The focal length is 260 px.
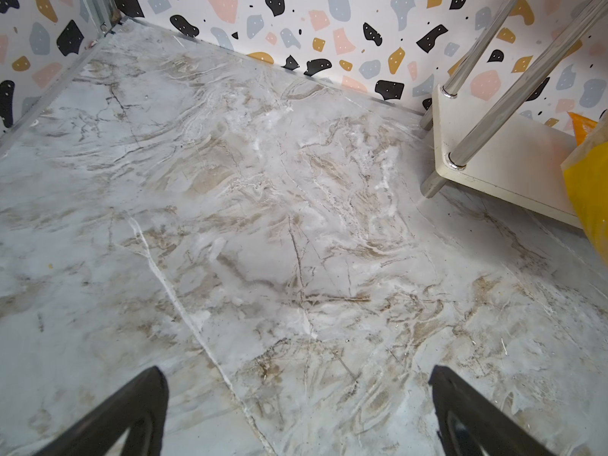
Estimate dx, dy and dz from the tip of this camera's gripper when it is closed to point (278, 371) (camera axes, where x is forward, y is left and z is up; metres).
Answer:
(0.150, 0.024, -0.075)

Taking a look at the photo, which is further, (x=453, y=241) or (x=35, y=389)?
(x=453, y=241)

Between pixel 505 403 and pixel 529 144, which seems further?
pixel 529 144

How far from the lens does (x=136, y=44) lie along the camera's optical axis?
1.398 ft

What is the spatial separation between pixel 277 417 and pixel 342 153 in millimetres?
339

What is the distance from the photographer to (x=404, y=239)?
0.35 m

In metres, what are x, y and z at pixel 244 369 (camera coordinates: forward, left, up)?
(0.236, 0.056, -0.126)

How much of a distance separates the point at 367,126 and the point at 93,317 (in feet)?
1.48

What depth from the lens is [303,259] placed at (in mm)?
306

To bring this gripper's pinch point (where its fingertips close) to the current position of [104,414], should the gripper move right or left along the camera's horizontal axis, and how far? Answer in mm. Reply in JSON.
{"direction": "left", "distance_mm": 54}

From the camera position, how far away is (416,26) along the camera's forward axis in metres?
0.44

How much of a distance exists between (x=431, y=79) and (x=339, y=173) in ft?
0.96

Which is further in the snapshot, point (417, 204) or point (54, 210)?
point (417, 204)

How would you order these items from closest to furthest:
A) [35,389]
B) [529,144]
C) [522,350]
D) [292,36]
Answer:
[35,389] → [522,350] → [529,144] → [292,36]

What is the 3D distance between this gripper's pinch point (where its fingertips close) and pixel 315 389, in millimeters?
176

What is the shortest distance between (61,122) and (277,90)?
300mm

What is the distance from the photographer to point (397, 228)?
361 millimetres

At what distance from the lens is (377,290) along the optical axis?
1.010 ft

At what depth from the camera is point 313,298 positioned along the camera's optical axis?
0.935ft

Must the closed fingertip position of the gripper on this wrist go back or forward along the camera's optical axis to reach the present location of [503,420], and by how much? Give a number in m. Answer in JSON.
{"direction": "back", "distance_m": 0.027}

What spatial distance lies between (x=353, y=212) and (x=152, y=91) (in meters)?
0.34

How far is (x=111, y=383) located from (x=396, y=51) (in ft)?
1.96

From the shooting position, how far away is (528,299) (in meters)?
0.35

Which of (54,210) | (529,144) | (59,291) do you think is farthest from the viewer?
(529,144)

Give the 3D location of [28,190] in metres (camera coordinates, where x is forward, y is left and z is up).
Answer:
(0.277, 0.295, 0.037)

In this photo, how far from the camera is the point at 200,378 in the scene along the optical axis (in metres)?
0.23

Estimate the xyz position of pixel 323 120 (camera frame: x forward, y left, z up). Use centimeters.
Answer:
(43.9, -3.3, 16.8)
